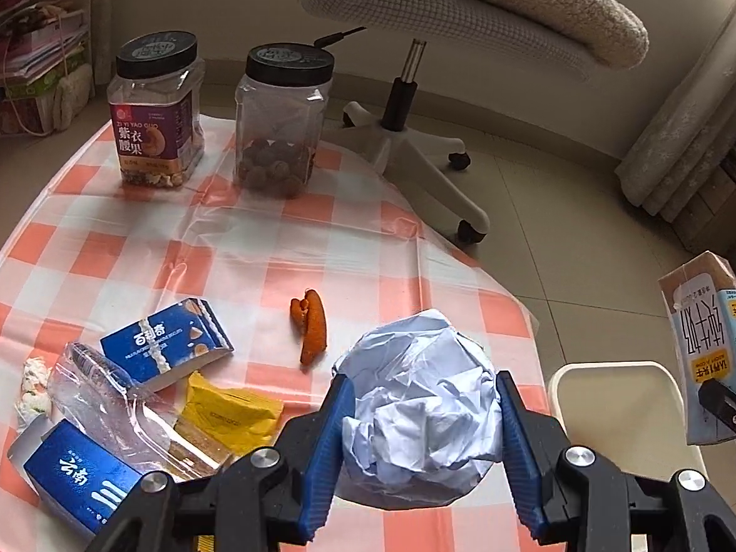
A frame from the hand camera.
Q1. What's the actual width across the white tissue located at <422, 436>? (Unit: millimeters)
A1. 42

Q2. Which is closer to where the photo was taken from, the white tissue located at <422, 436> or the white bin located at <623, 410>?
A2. white tissue

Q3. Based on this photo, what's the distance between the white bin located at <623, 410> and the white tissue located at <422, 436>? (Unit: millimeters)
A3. 493

